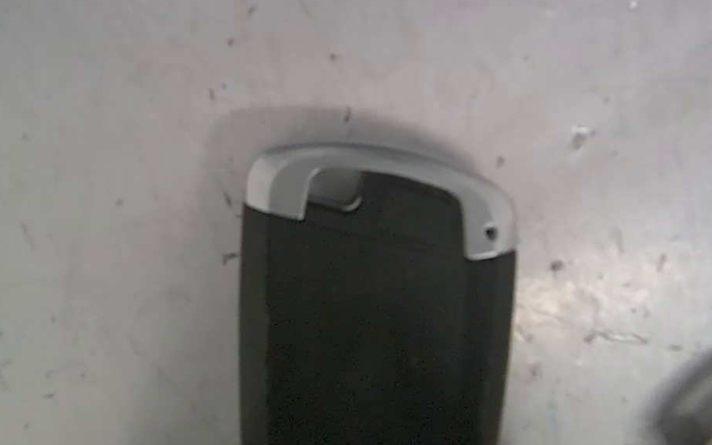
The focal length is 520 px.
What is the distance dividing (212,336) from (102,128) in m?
0.04

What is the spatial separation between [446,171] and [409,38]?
0.060 feet

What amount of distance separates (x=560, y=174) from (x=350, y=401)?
44 millimetres

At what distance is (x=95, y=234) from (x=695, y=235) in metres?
0.09

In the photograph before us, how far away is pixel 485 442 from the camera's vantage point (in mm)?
83

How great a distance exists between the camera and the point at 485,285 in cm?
7.7

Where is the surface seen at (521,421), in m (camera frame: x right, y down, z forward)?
(0.027, 0.032, 0.094)

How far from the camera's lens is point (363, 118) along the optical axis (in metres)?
0.08

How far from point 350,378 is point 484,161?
36 millimetres

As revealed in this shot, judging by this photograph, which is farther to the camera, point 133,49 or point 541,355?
point 541,355

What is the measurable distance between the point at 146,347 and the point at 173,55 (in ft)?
0.14

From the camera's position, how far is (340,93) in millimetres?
75

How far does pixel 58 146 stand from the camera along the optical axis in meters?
0.07

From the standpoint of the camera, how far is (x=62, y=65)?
0.07 m

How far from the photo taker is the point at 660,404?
95mm

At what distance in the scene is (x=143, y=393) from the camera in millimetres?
85

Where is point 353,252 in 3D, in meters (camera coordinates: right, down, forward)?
(-0.001, 0.004, 0.074)

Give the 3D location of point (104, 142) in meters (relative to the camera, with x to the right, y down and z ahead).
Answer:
(-0.037, -0.011, 0.073)

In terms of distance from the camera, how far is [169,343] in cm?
8.3
